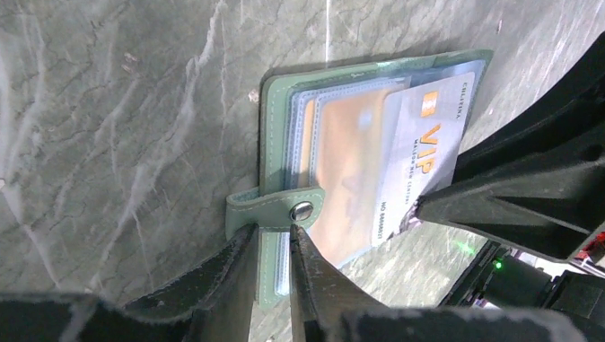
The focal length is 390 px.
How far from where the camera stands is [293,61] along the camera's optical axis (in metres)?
0.135

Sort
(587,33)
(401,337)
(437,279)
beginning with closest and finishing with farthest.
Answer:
(401,337), (437,279), (587,33)

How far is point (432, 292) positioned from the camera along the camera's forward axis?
37.4cm

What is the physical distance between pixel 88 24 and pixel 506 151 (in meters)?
0.198

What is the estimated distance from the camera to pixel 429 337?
0.032 metres

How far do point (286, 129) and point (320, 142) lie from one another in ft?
0.055

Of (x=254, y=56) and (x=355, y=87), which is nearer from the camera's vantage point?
(x=254, y=56)

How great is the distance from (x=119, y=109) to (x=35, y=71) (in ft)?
0.067

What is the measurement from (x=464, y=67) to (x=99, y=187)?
0.182 m

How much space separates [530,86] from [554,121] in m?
0.160

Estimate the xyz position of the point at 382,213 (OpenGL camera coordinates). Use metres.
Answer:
(0.040, -0.021, -0.197)

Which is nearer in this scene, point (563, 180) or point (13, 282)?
point (13, 282)

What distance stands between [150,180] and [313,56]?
7.1cm

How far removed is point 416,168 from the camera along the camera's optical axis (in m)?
0.197

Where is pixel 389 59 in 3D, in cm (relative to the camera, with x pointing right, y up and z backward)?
(3.8, 4.9, -17.4)

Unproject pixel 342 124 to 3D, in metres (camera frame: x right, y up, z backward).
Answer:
(0.015, 0.018, -0.154)

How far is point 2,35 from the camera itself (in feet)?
0.250

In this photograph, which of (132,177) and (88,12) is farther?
(132,177)

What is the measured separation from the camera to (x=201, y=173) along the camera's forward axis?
0.409ft

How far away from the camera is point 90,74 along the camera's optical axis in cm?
9.0

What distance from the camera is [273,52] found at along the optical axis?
0.127 m

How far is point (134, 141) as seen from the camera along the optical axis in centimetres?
10.4

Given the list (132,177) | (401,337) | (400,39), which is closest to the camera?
(401,337)
